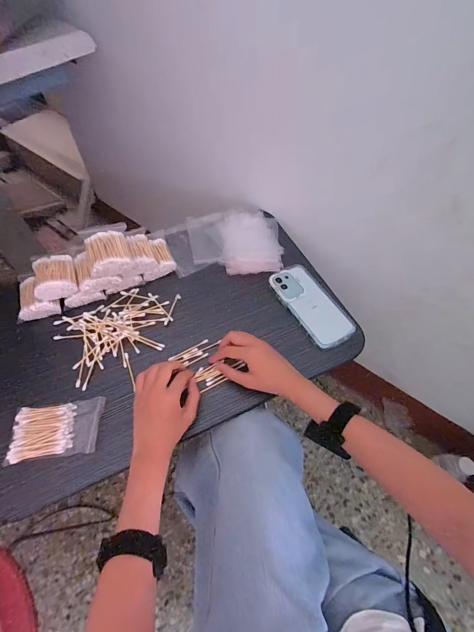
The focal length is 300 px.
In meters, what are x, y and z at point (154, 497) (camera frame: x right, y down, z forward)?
(-0.097, 0.213, 0.352)

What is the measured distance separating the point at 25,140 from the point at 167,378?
1.637 meters

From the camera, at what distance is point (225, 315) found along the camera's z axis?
0.528 metres

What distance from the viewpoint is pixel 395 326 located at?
687 mm

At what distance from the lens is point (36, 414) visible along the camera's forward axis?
0.423m

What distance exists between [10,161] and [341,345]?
182.3cm

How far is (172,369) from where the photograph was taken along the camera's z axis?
0.425 meters

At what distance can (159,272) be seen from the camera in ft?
1.789

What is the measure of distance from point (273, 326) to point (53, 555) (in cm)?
79.6

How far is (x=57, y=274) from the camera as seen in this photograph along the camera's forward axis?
0.490m

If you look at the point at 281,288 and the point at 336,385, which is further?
the point at 336,385

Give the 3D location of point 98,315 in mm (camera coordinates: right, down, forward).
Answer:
(-237, 0, 511)

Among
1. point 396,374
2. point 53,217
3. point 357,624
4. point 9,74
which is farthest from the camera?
point 53,217

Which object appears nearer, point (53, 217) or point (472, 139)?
point (472, 139)

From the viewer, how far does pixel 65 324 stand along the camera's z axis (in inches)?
19.85

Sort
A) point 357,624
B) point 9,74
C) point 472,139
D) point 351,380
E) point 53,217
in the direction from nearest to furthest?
point 357,624, point 472,139, point 9,74, point 351,380, point 53,217

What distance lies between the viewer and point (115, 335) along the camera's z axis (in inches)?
19.39

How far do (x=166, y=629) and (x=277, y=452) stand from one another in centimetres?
60.4

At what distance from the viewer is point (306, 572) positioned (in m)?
0.358

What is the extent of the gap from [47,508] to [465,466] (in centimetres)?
102.2

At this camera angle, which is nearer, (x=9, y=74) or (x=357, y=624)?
(x=357, y=624)

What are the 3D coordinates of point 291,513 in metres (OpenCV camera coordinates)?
(0.070, 0.255, 0.388)
